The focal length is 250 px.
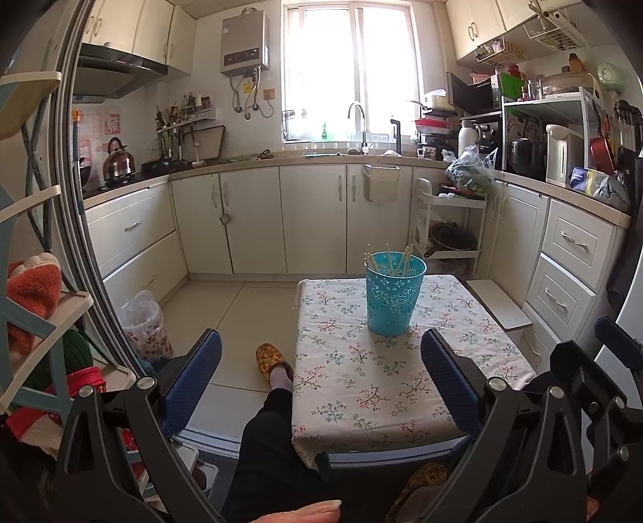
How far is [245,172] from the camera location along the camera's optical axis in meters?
1.301

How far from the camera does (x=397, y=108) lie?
5.207 ft

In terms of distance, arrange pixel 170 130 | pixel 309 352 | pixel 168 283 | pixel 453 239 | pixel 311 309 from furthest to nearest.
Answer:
1. pixel 170 130
2. pixel 168 283
3. pixel 453 239
4. pixel 311 309
5. pixel 309 352

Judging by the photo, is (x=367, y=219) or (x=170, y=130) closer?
(x=367, y=219)

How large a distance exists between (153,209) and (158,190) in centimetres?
12.8

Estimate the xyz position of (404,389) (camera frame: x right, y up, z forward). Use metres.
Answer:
(0.153, -0.232, 0.387)

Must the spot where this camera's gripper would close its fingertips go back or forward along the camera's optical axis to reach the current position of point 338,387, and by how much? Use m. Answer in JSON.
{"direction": "forward", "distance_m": 0.272}

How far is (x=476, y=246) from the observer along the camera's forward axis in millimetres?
1168

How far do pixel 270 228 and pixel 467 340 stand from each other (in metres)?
1.211

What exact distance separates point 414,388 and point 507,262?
905mm

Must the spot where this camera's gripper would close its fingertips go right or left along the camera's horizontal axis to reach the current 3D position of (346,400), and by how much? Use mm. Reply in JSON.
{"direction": "right", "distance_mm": 46}

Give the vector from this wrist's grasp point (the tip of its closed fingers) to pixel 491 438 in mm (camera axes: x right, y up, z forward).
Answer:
(47, -14, -89)

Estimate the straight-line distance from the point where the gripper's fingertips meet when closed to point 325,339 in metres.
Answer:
0.420

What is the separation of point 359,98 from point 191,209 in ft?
4.769

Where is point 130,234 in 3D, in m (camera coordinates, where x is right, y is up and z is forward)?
(-0.992, 0.141, 1.018)

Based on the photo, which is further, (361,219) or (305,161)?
(361,219)

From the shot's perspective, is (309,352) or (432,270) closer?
(309,352)

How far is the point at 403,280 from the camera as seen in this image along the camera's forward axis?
0.454 m

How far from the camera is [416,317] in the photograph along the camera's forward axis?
58.3 centimetres

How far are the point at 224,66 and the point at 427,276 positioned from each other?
74.63 inches

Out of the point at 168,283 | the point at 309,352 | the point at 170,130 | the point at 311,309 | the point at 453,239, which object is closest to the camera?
the point at 309,352

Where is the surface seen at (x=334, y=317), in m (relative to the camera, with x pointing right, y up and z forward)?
(0.037, -0.138, 0.599)

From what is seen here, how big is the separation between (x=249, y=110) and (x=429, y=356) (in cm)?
200.9

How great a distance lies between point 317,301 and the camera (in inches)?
26.06

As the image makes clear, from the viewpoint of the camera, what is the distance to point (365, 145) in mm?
1569

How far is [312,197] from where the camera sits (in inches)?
53.18

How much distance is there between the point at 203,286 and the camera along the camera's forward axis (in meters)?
1.561
